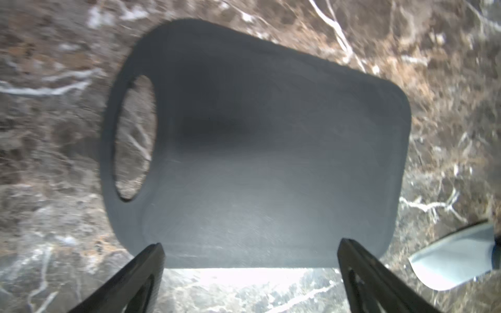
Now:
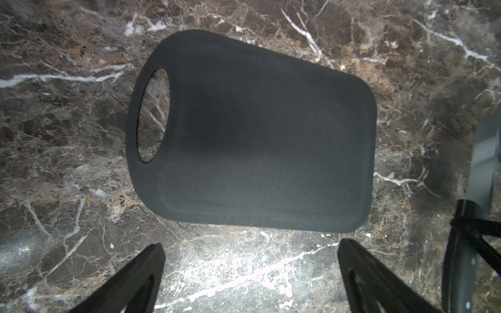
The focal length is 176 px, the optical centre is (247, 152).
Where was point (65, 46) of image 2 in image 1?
[3, 43]
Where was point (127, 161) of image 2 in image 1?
[103, 199]
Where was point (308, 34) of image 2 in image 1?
[337, 24]
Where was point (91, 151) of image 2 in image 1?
[54, 189]
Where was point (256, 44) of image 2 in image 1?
[269, 40]
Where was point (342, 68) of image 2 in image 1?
[375, 71]
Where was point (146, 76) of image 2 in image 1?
[121, 87]
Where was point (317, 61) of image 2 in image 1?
[345, 62]
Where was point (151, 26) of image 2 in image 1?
[125, 12]
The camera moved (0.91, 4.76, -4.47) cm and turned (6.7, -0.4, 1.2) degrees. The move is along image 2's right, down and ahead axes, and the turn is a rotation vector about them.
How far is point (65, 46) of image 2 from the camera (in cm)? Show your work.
Match in image 1: (3, 43)
Lens distortion: small, but non-square pixels can throw off triangulation
Depth ≈ 18.1 cm
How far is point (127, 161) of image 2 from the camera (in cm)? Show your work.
Match in image 1: (103, 199)
Lens distortion: small
With the camera's turn undone = (103, 199) rotated by (-6.7, 0.4, -1.2) degrees = (101, 225)
Parallax in y = 225 − 161 = 64 px
Pixels from centre = 225 − 152 = 73 px
Depth = (focal length × move down − pixels from centre × move ahead) / parallax = (176 × 4.76 − 73 × (-4.47)) / 64 = (837.76 − (-326.31)) / 64 = 1164.07 / 64 = 18.2 cm
